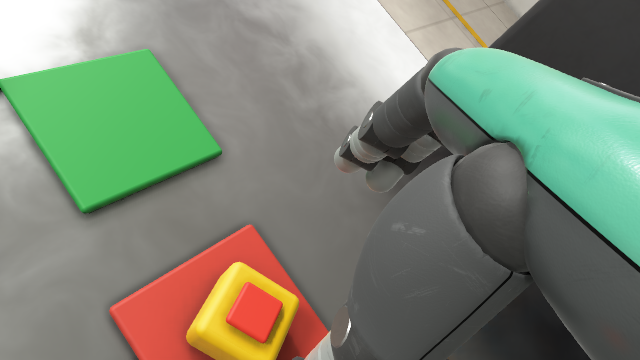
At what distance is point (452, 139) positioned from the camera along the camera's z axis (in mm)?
122

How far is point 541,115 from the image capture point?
0.298 ft

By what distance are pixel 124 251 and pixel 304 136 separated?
0.716ft

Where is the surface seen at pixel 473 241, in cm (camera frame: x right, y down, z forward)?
(3.3, 1.3, 9.2)

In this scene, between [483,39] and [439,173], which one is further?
[483,39]

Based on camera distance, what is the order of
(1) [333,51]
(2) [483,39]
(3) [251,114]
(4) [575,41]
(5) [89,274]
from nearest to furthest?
(5) [89,274]
(3) [251,114]
(1) [333,51]
(4) [575,41]
(2) [483,39]

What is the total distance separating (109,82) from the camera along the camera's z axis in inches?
14.68

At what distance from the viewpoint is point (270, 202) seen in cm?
40.2

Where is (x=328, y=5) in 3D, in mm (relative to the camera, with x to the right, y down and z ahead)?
(12, -249, 605)

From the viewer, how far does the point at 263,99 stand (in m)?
0.460

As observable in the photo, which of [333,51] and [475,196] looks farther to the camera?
[333,51]

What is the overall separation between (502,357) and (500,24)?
3.132m

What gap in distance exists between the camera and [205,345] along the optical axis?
0.933 ft

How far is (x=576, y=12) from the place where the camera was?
1314mm

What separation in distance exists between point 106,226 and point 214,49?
23.0 centimetres

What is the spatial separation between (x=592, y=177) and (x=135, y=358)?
304 millimetres

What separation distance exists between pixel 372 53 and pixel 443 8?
8.046 ft

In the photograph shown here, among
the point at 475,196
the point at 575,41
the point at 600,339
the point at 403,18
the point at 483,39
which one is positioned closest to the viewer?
the point at 600,339

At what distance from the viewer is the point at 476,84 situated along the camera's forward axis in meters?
0.116

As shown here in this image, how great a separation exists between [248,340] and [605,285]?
25.3 centimetres

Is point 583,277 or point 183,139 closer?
point 583,277

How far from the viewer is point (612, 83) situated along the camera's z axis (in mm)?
1325

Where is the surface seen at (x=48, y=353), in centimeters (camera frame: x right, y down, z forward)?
(-17.3, 11.0, 27.0)
